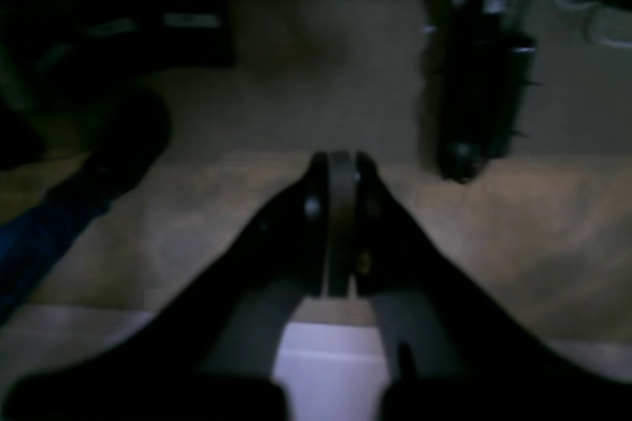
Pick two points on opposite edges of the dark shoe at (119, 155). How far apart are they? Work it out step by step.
True size ≈ 21.0 cm
Opposite edges: (84, 198), (163, 103)
Size in the image = √((163 - 84)² + (198 - 103)²) = 124 px
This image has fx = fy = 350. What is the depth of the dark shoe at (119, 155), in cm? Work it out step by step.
Depth = focal length · true size / size in the image = 350 · 21.0 / 124 = 59.3 cm
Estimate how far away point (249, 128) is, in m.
0.642
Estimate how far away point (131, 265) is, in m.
0.867
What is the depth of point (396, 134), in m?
0.626
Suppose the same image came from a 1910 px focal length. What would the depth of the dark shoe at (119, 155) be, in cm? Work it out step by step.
Depth = focal length · true size / size in the image = 1910 · 21.0 / 124 = 323.5 cm
